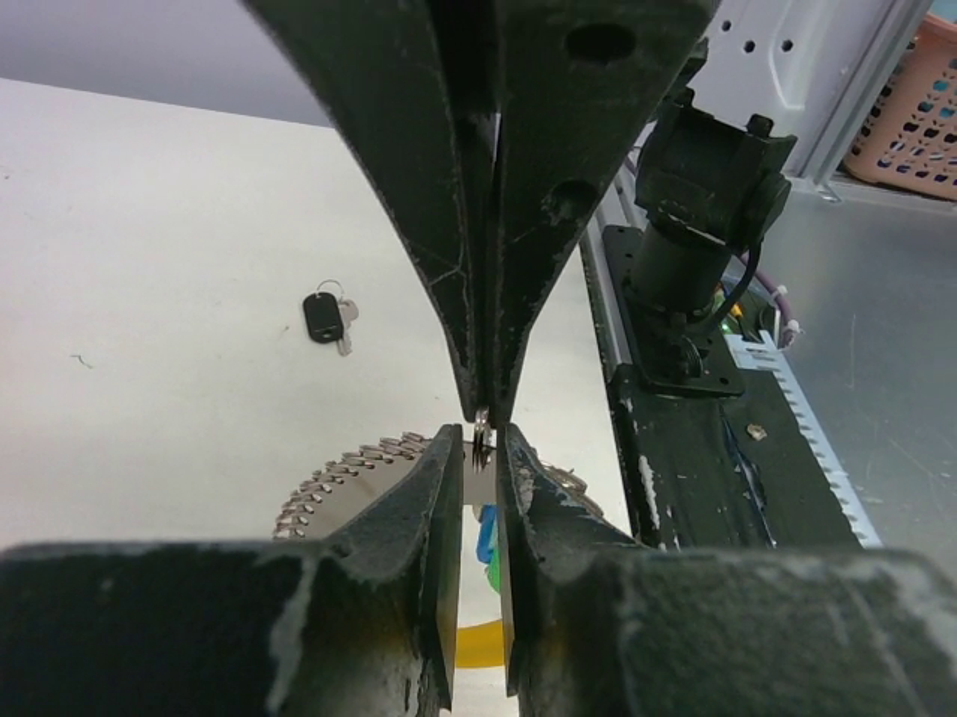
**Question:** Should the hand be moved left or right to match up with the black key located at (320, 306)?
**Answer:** Confirmed: left.

